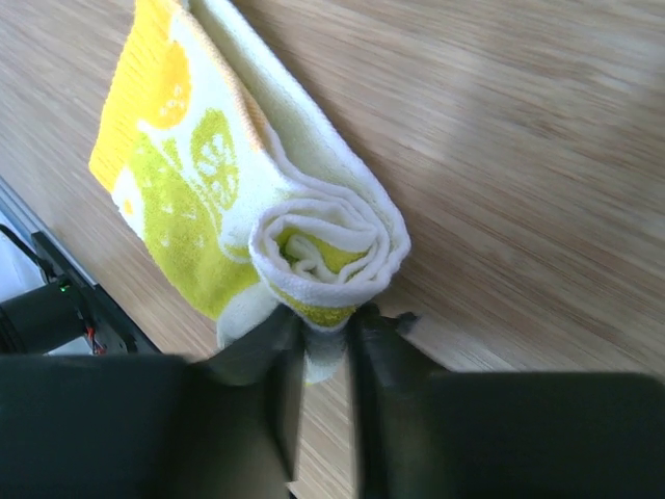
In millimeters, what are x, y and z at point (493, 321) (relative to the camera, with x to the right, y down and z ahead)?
(47, 21, 119)

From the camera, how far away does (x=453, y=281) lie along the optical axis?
0.401 ft

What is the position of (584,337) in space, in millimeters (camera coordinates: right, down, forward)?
(64, 23, 103)

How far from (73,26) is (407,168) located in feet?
0.700

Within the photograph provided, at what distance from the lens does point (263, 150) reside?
0.133 m

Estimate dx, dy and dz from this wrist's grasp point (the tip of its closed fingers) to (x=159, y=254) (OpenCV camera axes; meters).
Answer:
(-0.083, -0.015, 0.049)

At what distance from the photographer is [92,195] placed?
0.298m

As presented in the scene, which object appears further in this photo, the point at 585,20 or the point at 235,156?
the point at 235,156

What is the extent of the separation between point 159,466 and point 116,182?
0.648ft

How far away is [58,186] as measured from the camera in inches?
13.60

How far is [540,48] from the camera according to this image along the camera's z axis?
85mm

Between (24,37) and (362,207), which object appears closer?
(362,207)

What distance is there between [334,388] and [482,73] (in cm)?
14.5

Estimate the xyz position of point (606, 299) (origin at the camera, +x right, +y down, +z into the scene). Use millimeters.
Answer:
(65, 12, 96)

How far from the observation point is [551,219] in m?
0.097

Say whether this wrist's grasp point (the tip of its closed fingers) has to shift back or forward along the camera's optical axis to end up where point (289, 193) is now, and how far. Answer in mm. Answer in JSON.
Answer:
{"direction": "back", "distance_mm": 20}

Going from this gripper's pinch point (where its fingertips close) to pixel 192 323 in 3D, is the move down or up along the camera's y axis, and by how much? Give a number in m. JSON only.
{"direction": "down", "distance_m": 0.031}

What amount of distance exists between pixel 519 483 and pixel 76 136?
32.5 centimetres

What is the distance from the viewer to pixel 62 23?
22.4 centimetres

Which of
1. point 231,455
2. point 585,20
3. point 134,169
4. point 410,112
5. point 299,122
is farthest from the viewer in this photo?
point 134,169

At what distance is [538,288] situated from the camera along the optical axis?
10.6 centimetres

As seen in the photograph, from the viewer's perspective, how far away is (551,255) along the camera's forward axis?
0.101 m

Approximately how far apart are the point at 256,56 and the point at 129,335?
12.31 inches

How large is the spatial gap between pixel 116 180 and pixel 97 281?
224 millimetres

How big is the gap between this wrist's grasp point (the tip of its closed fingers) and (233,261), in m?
0.043

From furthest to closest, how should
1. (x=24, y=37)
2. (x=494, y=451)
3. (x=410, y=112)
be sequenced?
1. (x=24, y=37)
2. (x=410, y=112)
3. (x=494, y=451)

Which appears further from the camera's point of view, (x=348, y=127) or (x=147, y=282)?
(x=147, y=282)
